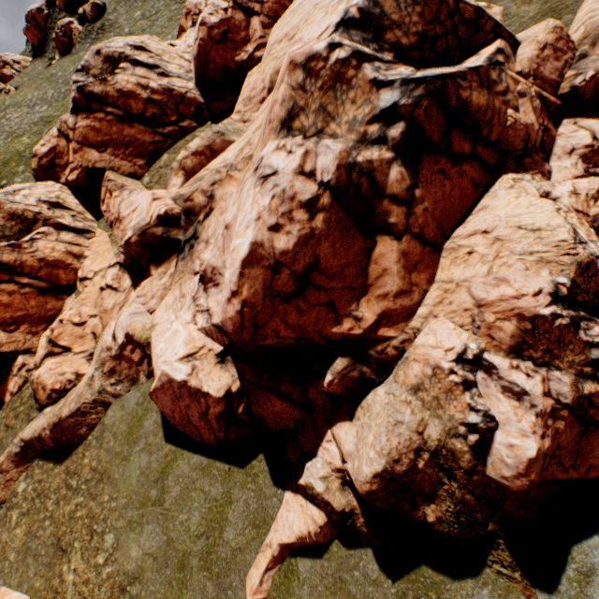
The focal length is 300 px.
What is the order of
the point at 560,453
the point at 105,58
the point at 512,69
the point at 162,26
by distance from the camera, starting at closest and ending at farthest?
the point at 560,453
the point at 512,69
the point at 105,58
the point at 162,26

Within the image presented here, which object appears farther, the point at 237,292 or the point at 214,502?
the point at 214,502

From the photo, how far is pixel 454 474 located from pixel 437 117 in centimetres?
980

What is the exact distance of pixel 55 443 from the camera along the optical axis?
1548 cm

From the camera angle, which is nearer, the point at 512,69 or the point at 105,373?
the point at 512,69

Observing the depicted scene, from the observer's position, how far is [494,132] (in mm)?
9578

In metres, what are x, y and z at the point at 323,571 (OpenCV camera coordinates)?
(0.70, 7.97, 8.78)

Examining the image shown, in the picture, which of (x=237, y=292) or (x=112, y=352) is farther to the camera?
(x=112, y=352)

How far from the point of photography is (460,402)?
24.5ft

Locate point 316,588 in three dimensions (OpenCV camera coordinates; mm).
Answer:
(502, 8375, 8688)

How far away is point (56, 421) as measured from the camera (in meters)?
15.2

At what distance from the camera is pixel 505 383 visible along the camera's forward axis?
7.08 metres

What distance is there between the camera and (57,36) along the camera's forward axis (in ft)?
175

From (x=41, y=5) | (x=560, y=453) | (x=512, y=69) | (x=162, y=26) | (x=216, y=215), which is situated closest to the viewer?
(x=560, y=453)

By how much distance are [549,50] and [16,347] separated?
103 feet

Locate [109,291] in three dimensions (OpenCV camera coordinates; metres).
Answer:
(-12.19, -0.51, 19.17)

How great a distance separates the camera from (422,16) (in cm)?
1010

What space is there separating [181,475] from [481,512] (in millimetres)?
10509

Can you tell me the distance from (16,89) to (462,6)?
2950 inches

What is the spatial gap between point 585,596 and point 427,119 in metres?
12.5

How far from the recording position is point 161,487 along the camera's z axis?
40.1 feet

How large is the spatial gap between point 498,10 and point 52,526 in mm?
33439

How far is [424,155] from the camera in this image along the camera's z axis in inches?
355
